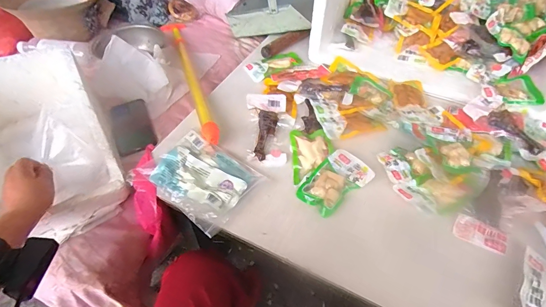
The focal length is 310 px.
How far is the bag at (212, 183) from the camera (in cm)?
51.9
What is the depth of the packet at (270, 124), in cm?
59.8
